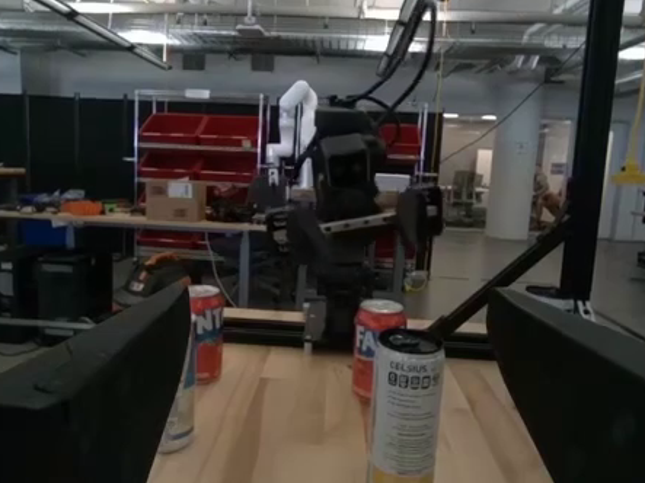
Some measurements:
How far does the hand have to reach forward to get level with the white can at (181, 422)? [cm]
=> 29.1 cm
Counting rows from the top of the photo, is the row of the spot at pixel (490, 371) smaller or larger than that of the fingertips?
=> Larger
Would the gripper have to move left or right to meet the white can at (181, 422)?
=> Left
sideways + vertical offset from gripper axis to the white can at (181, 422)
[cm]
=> 14.3 cm left, 29.5 cm down
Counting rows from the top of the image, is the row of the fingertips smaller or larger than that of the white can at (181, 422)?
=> Smaller
